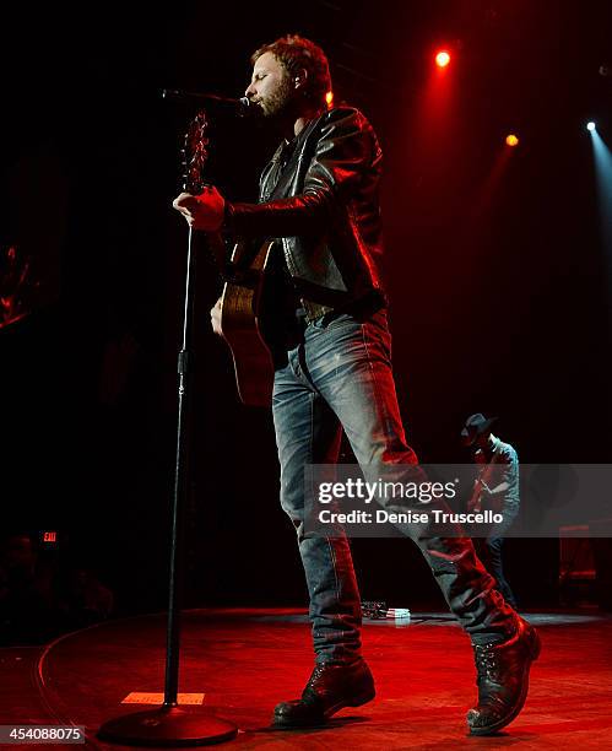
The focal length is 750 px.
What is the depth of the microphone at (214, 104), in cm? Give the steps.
Edge pixels: (160, 97), (256, 108)
Real span across the line of sight ≈ 26.5 cm
Apparent span = √((256 − 160)² + (108 − 97)²) = 97 px
Depth = focal length × real span ÷ apparent span = 750 × 26.5 ÷ 97 = 204.9 cm
